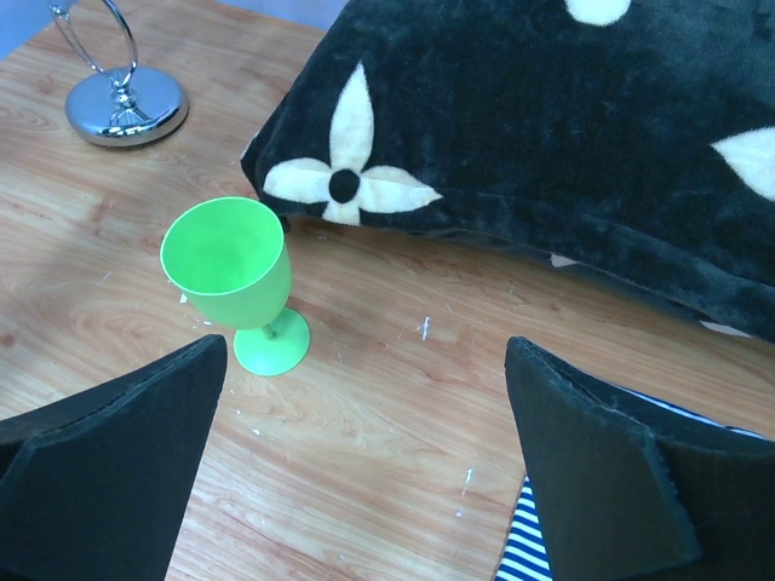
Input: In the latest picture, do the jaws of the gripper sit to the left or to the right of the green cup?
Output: right
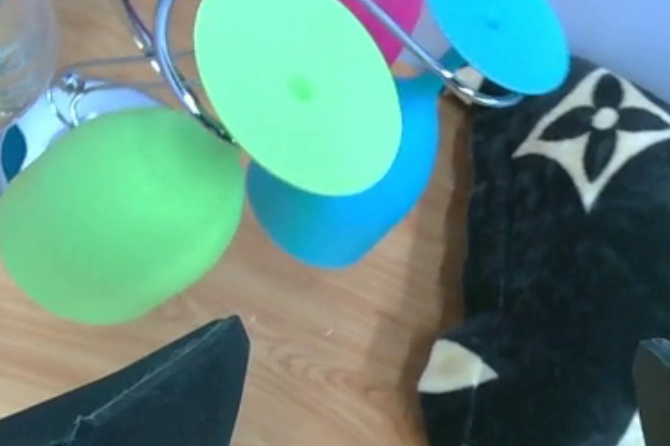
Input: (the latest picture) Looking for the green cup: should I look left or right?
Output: left
